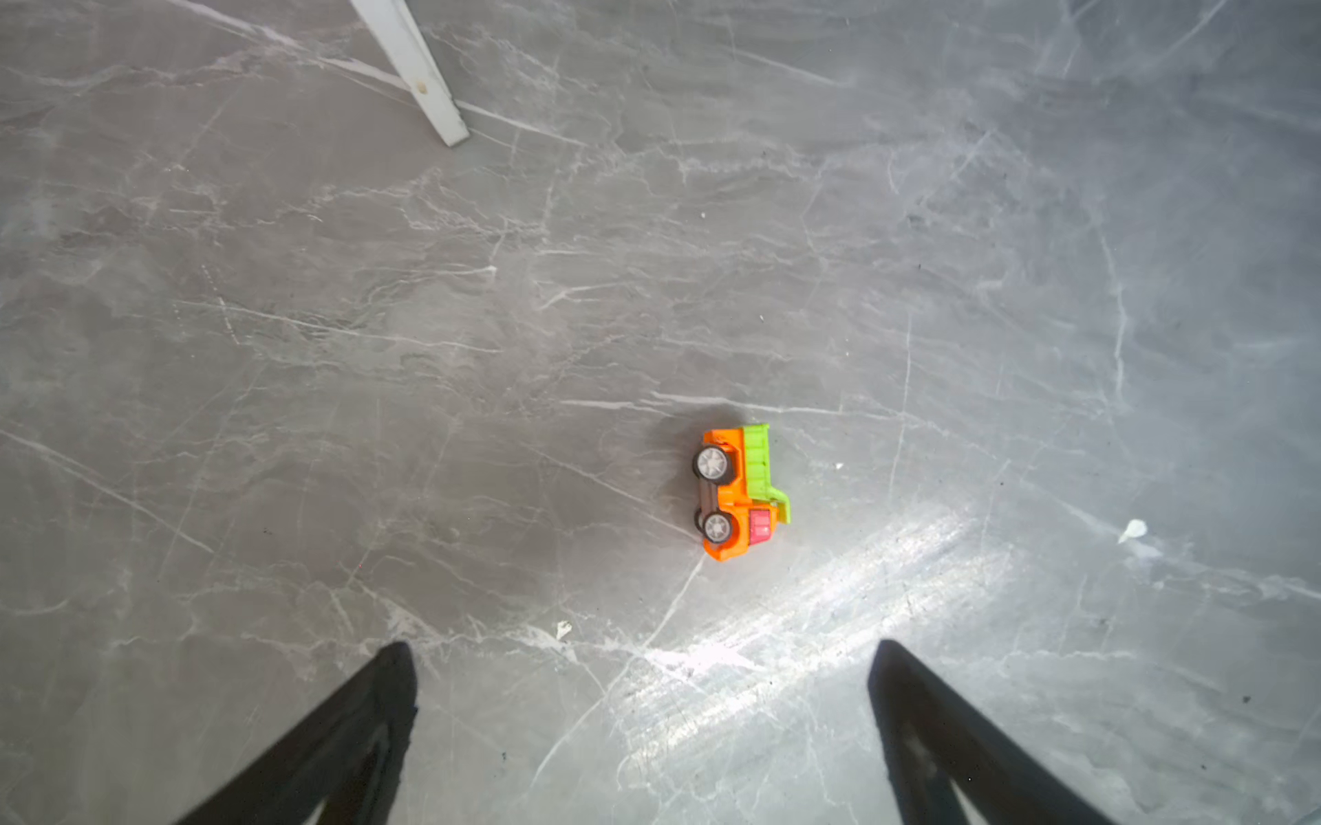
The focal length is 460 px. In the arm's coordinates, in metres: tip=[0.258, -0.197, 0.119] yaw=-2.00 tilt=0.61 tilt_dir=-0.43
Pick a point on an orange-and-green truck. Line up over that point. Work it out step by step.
Orange-and-green truck: pixel (740, 505)
Spot straight below the gripper: (646, 566)
Offset right in the image ≈ 0.036 m
Offset up in the image ≈ 0.025 m
Image right, in the arm's axes = (cos(yaw), sin(yaw)) = (cos(-2.00), sin(-2.00)) = (-0.416, -0.909)
Image up, in the arm's axes = (-sin(yaw), cos(yaw)) = (0.909, -0.416)
Move = offset right × image right + offset up × image up = 0.036 × (-0.416, -0.909) + 0.025 × (0.909, -0.416) = (0.008, -0.043) m
Target = tip + move = (0.258, -0.197) + (0.008, -0.043) = (0.266, -0.240) m
Distance to move = √(0.008² + (-0.043)²) = 0.044 m
Lined up to begin with (within 0.02 m)? 0.044 ≥ 0.02, so no
